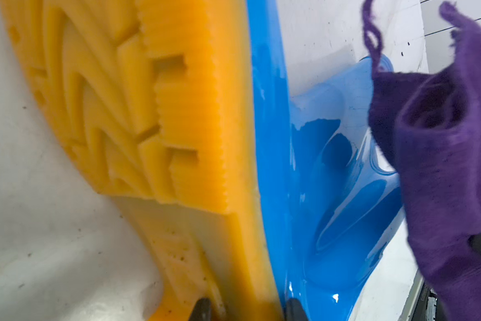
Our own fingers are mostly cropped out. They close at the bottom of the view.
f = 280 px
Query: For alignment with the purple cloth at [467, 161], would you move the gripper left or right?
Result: right
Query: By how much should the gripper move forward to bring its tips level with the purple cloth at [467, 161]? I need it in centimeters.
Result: 4.0
